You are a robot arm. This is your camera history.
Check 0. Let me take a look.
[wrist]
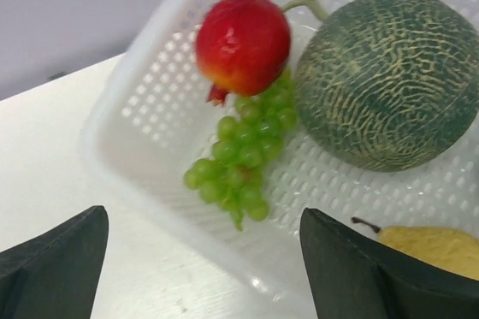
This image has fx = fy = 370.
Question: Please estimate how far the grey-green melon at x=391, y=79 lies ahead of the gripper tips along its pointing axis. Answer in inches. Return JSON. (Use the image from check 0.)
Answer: {"value_in": 3.5}

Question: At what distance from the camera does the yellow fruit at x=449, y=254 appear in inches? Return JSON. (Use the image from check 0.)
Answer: {"value_in": 8.8}

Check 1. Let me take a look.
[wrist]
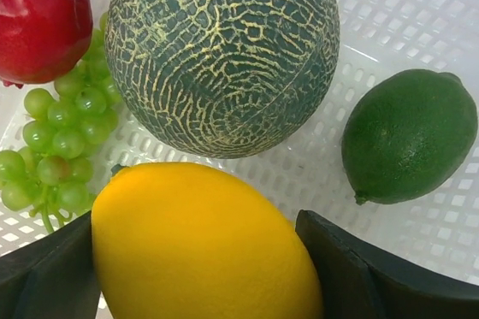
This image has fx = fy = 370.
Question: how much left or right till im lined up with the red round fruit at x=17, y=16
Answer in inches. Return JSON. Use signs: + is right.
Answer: {"right_in": -3.4}

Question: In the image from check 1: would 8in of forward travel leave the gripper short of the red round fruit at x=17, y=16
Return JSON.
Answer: {"value": false}

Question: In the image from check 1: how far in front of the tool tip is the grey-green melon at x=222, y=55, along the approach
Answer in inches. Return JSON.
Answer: {"value_in": 1.8}

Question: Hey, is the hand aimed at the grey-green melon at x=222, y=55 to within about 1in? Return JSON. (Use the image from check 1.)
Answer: {"value": false}

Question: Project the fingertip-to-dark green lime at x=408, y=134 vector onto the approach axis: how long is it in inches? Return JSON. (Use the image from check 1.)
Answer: {"value_in": 2.2}

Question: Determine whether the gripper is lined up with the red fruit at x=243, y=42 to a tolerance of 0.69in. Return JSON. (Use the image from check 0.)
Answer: {"value": false}

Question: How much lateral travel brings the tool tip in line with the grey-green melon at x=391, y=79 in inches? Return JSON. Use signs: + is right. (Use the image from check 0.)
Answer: {"right_in": 4.1}

